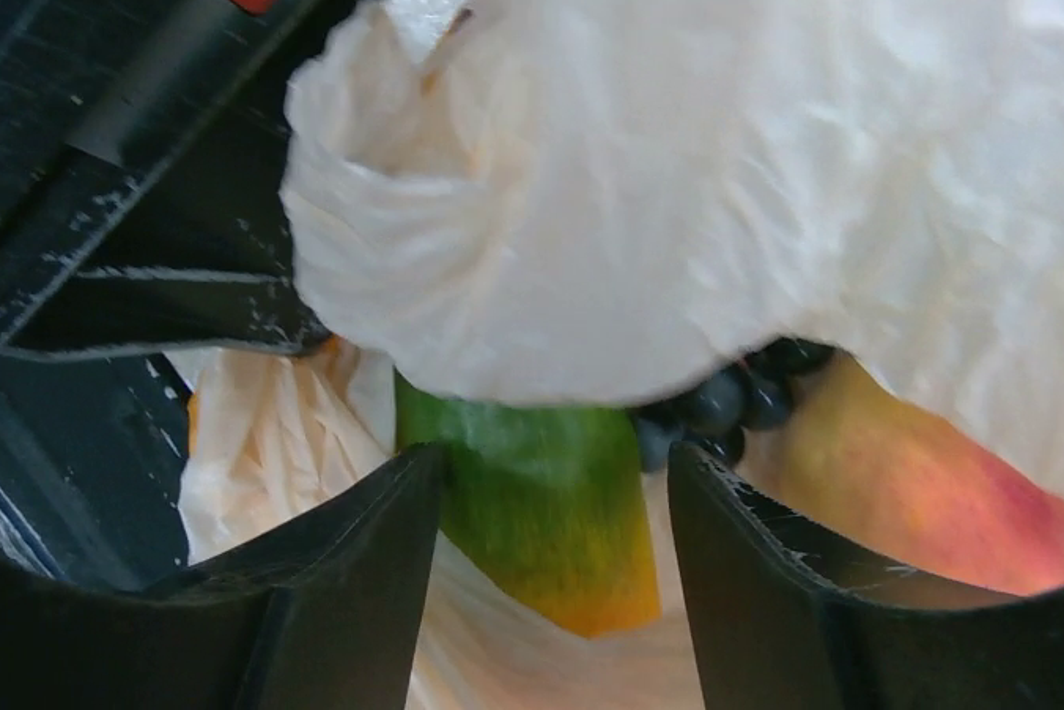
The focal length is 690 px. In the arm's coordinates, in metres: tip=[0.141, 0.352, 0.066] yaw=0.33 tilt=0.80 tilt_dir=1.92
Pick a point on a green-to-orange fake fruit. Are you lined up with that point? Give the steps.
Green-to-orange fake fruit: at (551, 506)
Where the gripper would land if it went straight down: (553, 462)
Offset right in the picture ~ 0.000 m
Offset up in the picture ~ -0.006 m
Picture right, in the arm's axes = (cos(yaw), sin(yaw)) = (cos(0.33), sin(0.33)) = (0.946, 0.324)
Picture up, in the arm's axes = (-sin(yaw), cos(yaw)) = (-0.324, 0.946)
Move = offset right * picture right + offset up * picture up = 0.000 * (0.946, 0.324) + (-0.006) * (-0.324, 0.946) = (0.002, -0.006) m
Goal = tip + move = (0.141, 0.352) + (0.002, -0.006) = (0.143, 0.346) m
Distance to move = sqrt(0.002**2 + (-0.006)**2) = 0.006 m
Lined up (within 0.02 m)? 0.006 < 0.02, so yes
